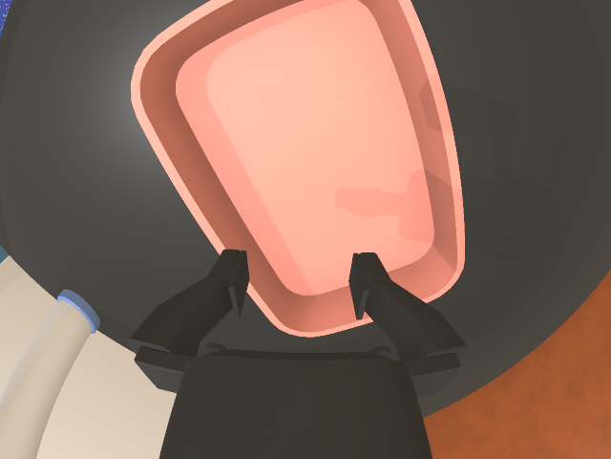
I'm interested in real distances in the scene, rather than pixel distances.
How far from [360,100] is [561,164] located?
25.0 centimetres

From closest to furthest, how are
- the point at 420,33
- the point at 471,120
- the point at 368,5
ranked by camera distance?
the point at 420,33 < the point at 368,5 < the point at 471,120

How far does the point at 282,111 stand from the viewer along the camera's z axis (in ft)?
0.520

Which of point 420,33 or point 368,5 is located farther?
point 368,5

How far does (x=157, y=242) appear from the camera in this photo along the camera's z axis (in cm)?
21.8

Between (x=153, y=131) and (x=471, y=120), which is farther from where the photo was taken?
(x=471, y=120)

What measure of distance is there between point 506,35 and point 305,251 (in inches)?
10.54

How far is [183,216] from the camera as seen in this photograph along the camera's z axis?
8.01 inches

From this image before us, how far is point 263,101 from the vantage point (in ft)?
0.508

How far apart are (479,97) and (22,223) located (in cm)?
58.5

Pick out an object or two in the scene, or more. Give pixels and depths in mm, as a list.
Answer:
- tray (308, 147): 172 mm

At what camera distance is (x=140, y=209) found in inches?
7.84

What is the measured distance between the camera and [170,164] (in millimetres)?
130

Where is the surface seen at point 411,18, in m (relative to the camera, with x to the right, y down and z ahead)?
(0.055, -0.109, 0.089)

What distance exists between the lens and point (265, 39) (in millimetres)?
132

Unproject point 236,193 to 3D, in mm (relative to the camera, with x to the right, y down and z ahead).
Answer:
(-54, -28, 190)

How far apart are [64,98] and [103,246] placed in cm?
16.9

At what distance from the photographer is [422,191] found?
18.8cm
